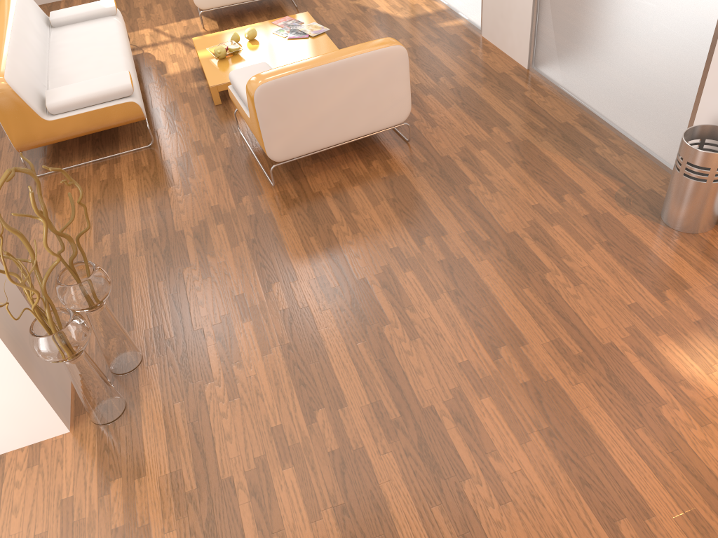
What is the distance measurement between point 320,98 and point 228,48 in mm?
1729

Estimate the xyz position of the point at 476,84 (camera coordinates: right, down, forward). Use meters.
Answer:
(0.82, -1.29, 4.33)

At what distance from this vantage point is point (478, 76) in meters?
4.42

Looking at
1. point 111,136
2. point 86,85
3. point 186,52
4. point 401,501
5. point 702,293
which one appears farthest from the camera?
point 186,52

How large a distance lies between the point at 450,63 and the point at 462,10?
0.84 metres

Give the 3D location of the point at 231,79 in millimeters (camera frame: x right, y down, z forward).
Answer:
(-790, -1178, 3861)

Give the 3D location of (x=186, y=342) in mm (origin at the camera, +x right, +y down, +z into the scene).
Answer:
(-781, 334, 2810)

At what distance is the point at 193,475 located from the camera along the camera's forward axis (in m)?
2.31

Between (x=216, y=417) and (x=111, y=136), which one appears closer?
(x=216, y=417)

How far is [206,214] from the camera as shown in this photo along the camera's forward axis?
353 cm

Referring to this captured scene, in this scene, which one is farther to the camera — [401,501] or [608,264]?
[608,264]

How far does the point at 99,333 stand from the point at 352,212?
57.0 inches

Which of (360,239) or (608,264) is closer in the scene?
(608,264)

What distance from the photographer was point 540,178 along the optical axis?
3.44 metres

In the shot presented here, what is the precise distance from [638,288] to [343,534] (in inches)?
65.6

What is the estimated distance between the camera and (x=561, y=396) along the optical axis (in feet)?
7.84

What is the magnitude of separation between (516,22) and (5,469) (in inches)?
159

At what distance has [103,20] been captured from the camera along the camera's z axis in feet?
16.6

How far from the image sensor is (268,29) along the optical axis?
16.7 feet

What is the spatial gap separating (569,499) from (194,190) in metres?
2.66

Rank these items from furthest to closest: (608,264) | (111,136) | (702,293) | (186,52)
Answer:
(186,52) → (111,136) → (608,264) → (702,293)

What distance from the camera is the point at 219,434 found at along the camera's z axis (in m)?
2.43

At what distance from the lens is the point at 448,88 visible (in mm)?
4333
